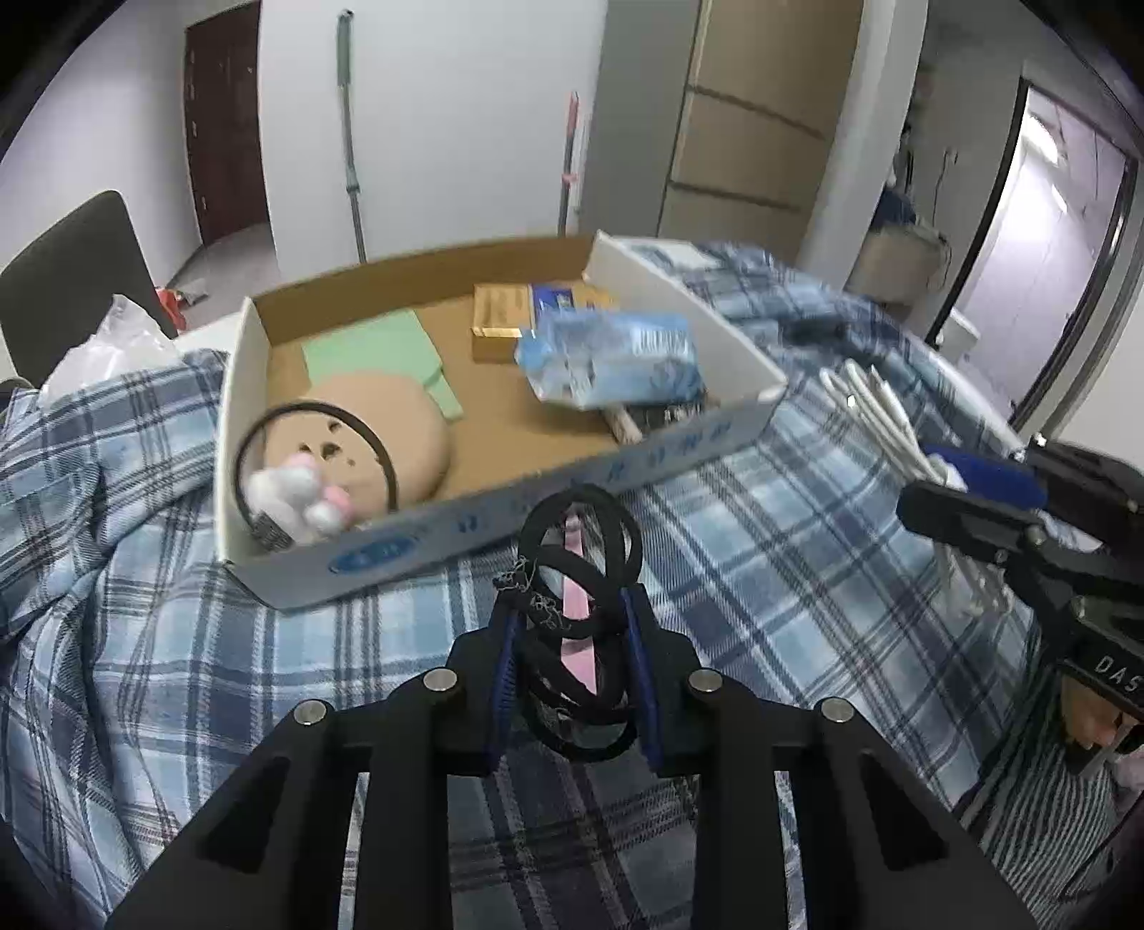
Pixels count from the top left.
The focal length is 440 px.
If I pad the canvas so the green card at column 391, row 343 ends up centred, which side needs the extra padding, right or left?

left

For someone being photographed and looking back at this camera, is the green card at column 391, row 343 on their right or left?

right

